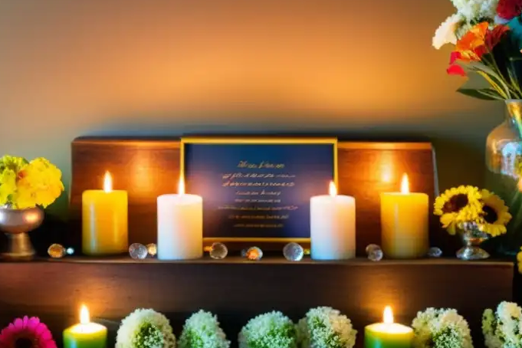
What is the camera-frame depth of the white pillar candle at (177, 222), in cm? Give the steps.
Opposite edges: (180, 175), (180, 260)
Real span across the view ≈ 17.1 cm
Apparent span = 260 − 175 = 85 px
Focal length ≈ 760 px
Depth = focal length × real span ÷ apparent span = 760 × 17.1 ÷ 85 = 152.9 cm
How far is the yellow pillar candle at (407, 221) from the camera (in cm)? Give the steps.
Opposite edges: (403, 174), (403, 259)
Real span across the view ≈ 17.6 cm
Apparent span = 259 − 174 = 85 px
Depth = focal length × real span ÷ apparent span = 760 × 17.6 ÷ 85 = 157.4 cm
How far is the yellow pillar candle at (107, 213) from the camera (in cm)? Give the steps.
Opposite edges: (106, 170), (107, 255)
Real span across the view ≈ 17.8 cm
Apparent span = √((107 − 106)² + (255 − 170)²) = 85 px
Depth = focal length × real span ÷ apparent span = 760 × 17.8 ÷ 85 = 159.2 cm
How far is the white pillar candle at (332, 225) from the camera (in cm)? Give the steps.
Opposite edges: (333, 181), (332, 260)
Real span across the view ≈ 16.0 cm
Apparent span = √((333 − 332)² + (260 − 181)²) = 79 px
Depth = focal length × real span ÷ apparent span = 760 × 16.0 ÷ 79 = 153.9 cm
